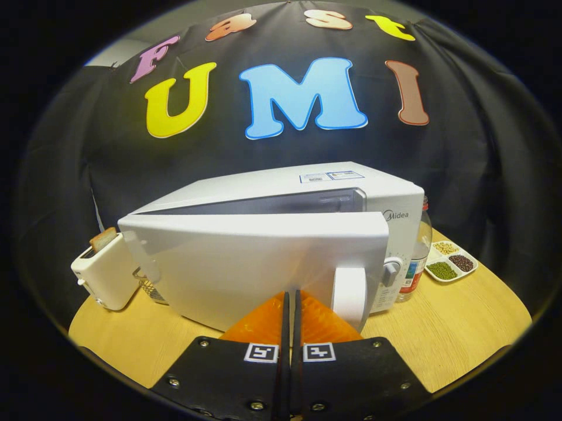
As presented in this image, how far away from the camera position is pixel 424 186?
508 mm

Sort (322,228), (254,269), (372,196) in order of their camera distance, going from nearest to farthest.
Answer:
1. (322,228)
2. (254,269)
3. (372,196)

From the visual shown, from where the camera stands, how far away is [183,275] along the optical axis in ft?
0.60

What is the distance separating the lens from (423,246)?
0.22 m

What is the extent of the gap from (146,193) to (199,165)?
0.881 ft

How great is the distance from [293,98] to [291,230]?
19.97 inches

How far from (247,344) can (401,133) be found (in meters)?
0.65

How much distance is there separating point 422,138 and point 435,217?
33.2 cm

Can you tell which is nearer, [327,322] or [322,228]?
[327,322]

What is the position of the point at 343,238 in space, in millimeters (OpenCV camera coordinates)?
(40, 20, 118)

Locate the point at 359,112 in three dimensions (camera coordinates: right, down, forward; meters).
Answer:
(0.216, -0.327, 0.449)

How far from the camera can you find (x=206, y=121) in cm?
51.2

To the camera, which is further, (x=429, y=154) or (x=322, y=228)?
(x=429, y=154)

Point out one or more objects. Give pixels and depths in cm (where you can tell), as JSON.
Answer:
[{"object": "handle", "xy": [349, 297]}, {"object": "table", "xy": [460, 339]}, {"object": "microwave", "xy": [290, 234], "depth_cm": 12.6}]

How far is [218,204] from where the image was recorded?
0.21 m

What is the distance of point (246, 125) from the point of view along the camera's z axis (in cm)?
51.0

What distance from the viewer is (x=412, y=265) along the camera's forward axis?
0.23m

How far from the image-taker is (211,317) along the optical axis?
0.23 m
